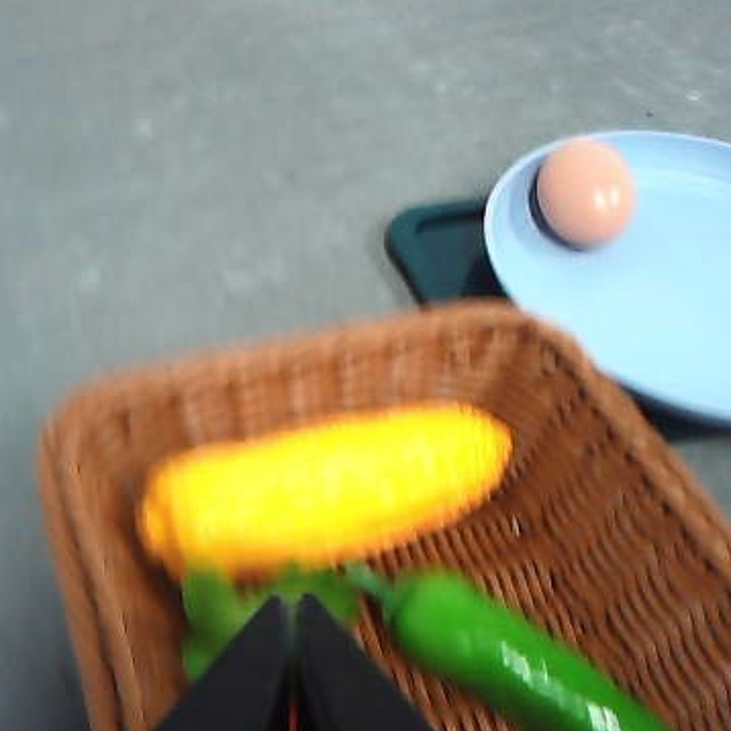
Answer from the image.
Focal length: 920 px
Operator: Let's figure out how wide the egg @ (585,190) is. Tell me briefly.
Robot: For the egg @ (585,190), the width is 4.9 cm.
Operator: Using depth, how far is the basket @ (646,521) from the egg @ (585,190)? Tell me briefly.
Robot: The egg @ (585,190) lies at a distance from the basket @ (646,521) of about 20.3 cm.
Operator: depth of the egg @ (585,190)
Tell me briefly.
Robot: Measured from the camera, the egg @ (585,190) is 45.0 cm away.
